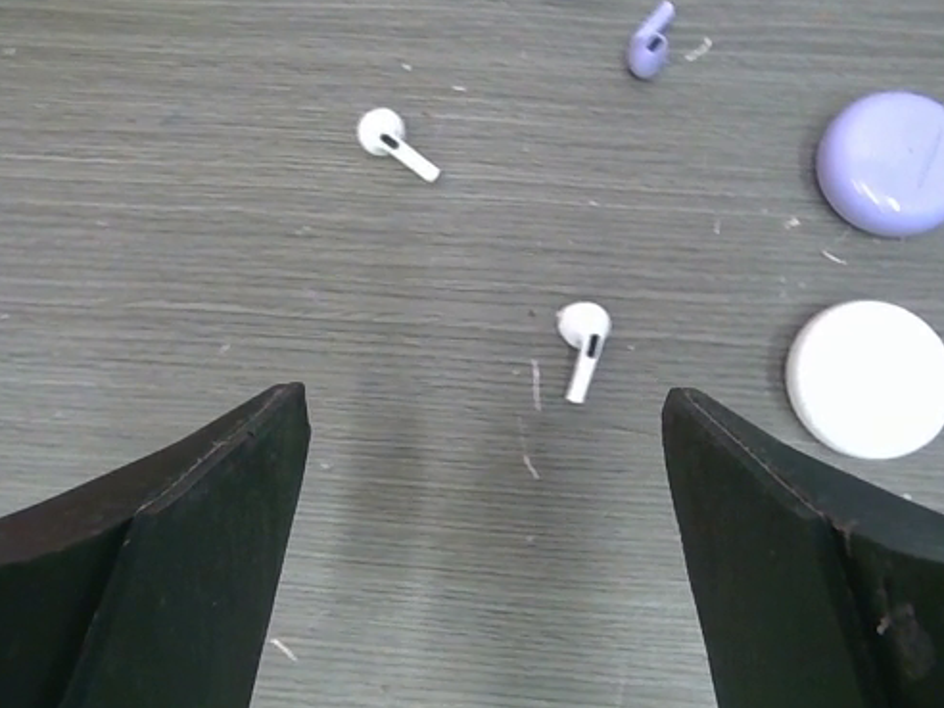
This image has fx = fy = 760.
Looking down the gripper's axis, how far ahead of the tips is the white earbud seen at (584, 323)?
7.1 cm.
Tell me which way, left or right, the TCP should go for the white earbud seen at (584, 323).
Right.
